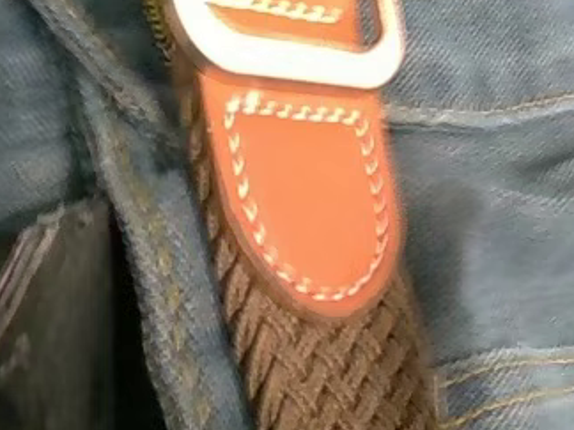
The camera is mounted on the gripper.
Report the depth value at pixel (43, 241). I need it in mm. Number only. 73
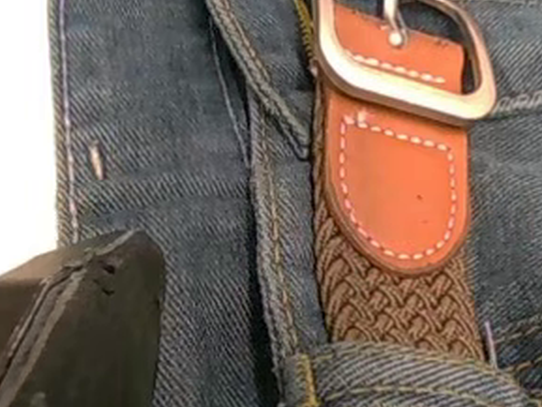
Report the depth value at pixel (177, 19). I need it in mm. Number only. 160
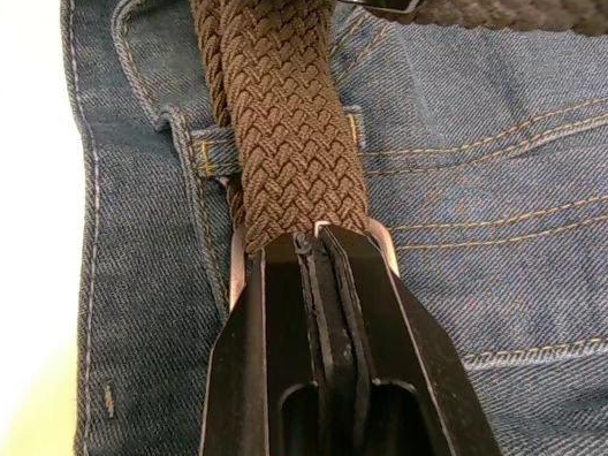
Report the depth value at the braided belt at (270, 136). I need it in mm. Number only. 104
